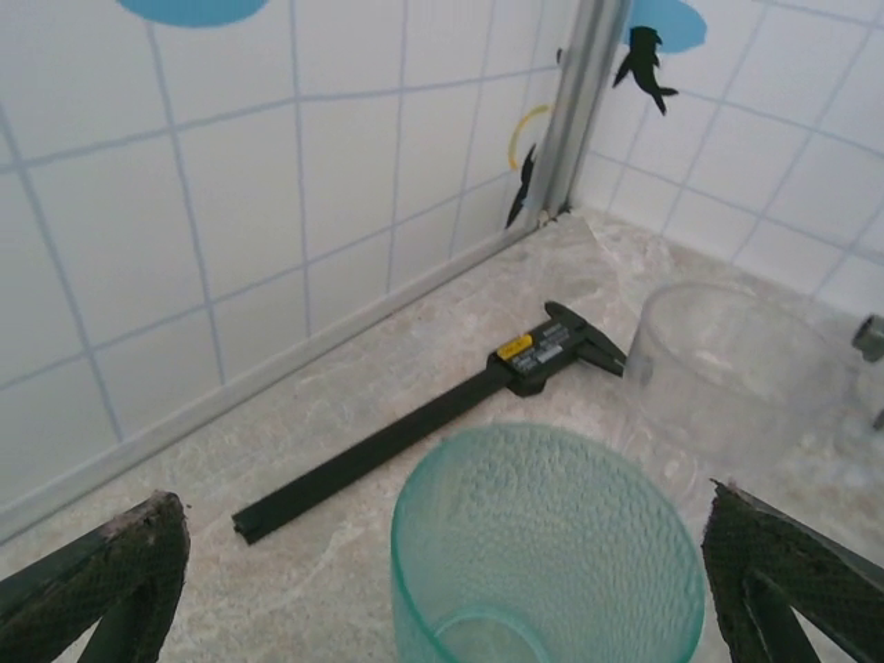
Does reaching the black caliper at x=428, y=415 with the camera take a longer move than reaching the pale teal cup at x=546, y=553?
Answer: yes
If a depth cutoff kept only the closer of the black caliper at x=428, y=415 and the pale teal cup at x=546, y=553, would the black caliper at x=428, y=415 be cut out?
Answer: yes
